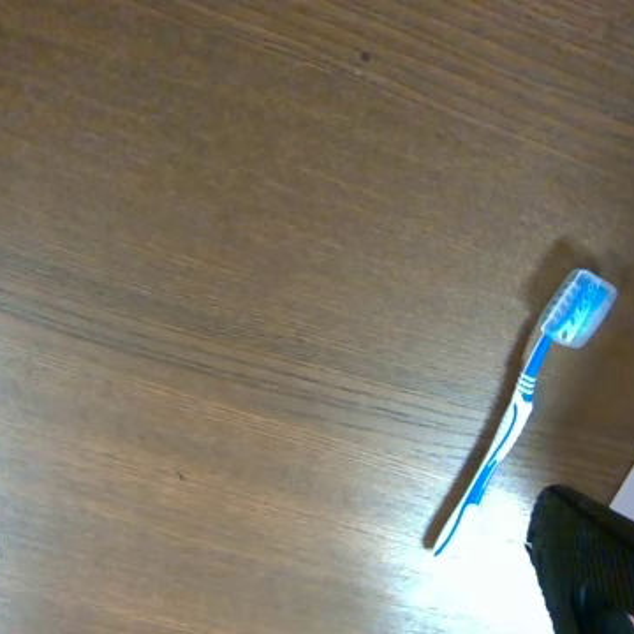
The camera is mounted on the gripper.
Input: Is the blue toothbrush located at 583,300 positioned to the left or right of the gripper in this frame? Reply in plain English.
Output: Relative to the gripper, the blue toothbrush located at 583,300 is on the right.
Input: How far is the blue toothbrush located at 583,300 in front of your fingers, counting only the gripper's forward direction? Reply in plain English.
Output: Along the gripper's pointing direction, the blue toothbrush located at 583,300 lies ahead of the fingertips by 181 millimetres.
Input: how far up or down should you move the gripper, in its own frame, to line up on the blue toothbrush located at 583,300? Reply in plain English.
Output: The up/down offset of the blue toothbrush located at 583,300 from the tool axis, in gripper coordinates, is 41 millimetres down.
